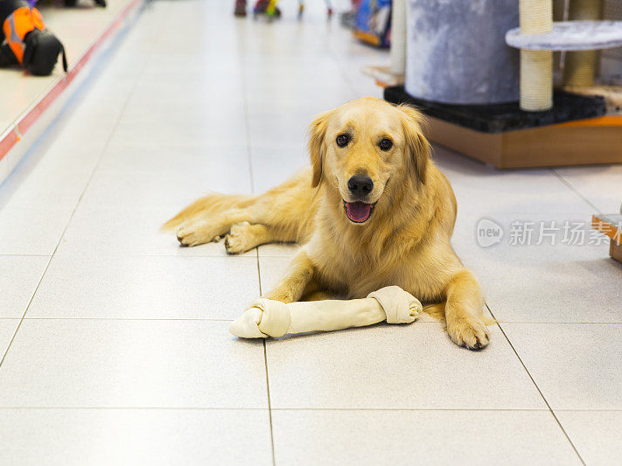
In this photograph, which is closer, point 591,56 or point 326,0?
point 591,56

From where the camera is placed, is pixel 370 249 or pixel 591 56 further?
pixel 591 56

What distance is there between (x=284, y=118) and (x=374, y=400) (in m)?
3.06

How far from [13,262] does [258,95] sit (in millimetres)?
2930

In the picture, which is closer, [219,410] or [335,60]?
[219,410]

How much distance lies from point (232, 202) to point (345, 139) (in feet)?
3.14

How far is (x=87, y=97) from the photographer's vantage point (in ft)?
16.5

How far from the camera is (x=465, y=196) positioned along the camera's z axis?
3346mm

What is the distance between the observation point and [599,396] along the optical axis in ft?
6.05

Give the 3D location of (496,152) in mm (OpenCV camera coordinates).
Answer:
(939, -407, 3669)

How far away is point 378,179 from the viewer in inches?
81.7

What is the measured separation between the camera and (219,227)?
111 inches

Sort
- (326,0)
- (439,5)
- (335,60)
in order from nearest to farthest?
(439,5)
(335,60)
(326,0)

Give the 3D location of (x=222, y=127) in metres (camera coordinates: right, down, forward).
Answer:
(-0.54, -0.64, 4.43)

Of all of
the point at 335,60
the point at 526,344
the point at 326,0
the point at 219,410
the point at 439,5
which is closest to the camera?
the point at 219,410

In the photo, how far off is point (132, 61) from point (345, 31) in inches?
117

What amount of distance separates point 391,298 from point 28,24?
3.11m

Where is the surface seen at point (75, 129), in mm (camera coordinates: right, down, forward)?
(-1378, -604, 4277)

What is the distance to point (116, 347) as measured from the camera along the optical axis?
2.04 m

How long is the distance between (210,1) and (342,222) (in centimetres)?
923

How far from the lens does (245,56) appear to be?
6.58 m

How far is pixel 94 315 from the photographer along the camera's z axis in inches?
87.4

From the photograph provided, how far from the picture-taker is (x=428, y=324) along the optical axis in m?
2.21
